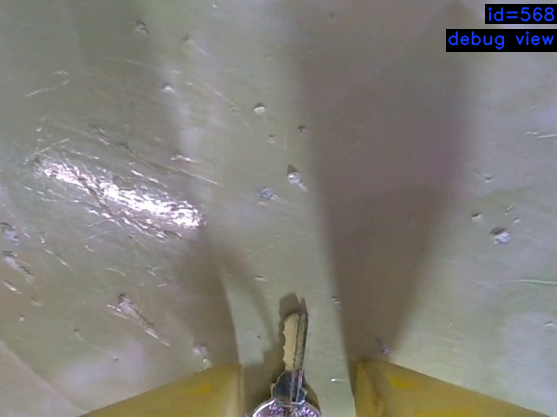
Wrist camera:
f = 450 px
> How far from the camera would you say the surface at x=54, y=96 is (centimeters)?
8.0 cm
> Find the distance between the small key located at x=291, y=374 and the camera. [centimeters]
9.2 cm
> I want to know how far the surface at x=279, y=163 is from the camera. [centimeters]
7.9 cm
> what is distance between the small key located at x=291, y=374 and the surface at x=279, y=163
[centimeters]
4.5 cm
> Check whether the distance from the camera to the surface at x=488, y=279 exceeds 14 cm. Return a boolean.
false
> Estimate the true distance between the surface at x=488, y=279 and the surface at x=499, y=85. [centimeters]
3.5 cm
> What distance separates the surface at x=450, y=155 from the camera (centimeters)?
7.4 cm
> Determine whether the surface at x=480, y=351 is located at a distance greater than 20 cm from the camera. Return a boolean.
false
